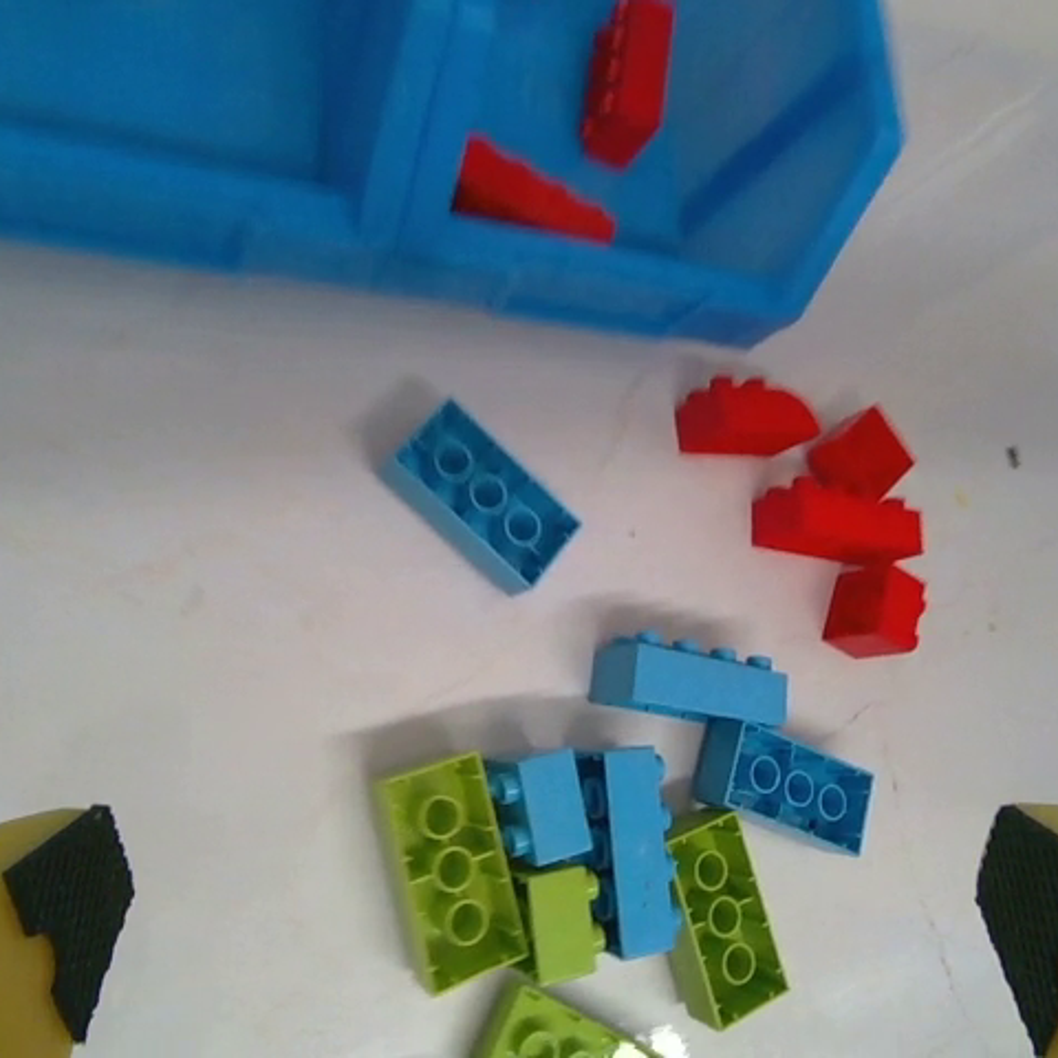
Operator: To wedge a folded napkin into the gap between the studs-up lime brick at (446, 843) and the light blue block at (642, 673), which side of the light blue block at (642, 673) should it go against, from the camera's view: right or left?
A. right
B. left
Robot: B. left
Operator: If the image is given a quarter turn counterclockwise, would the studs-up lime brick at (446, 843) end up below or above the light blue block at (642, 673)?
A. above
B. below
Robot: B. below
